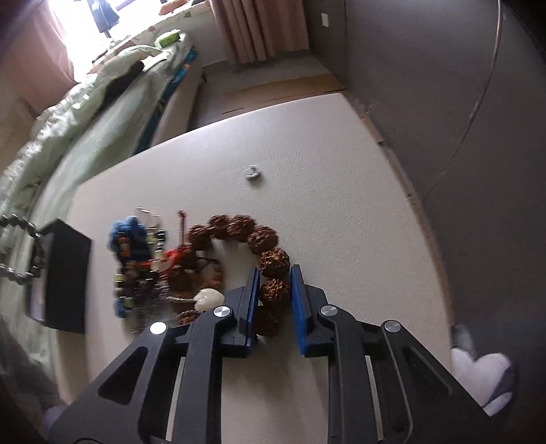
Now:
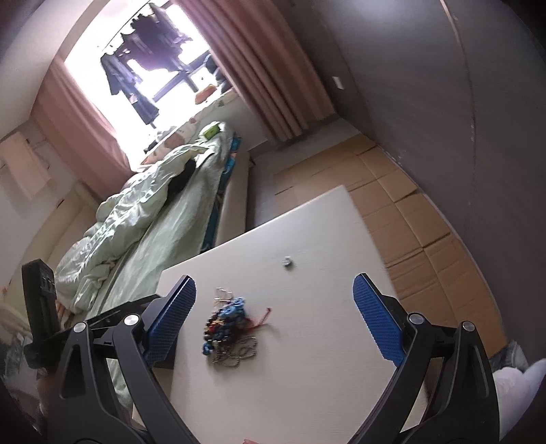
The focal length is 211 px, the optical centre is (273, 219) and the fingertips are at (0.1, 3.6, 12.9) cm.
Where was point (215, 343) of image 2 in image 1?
[129, 301]
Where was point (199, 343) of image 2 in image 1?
[109, 300]
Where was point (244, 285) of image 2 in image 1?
[184, 204]
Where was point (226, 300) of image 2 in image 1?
[150, 228]
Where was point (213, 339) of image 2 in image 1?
[126, 293]
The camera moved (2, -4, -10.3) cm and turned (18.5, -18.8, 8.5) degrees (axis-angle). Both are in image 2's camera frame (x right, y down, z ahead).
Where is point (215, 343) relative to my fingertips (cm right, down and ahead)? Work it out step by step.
Match in image 1: (129, 301)
Lens distortion: too large to triangulate
Depth by eye ≈ 22.4 cm
Right of the camera ≈ -7.3 cm
Down from the camera ≈ 15.6 cm
Offset = (right, down, depth) - fingertips = (-7.3, 15.6, 22.4) - (0.1, 3.6, 12.9) = (-7.4, 12.0, 9.5) cm
If I closed now, would that point be between the fingertips? no
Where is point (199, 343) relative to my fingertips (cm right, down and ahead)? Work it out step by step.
Match in image 1: (109, 300)
Lens distortion: too large to triangulate
Depth by eye ≈ 25.5 cm
Right of the camera ≈ -10.8 cm
Down from the camera ≈ 18.1 cm
Offset = (right, down, depth) - fingertips = (-10.8, 18.1, 25.5) - (0.1, 3.6, 12.9) = (-10.9, 14.5, 12.6) cm
If I closed now, would that point be between the fingertips? no
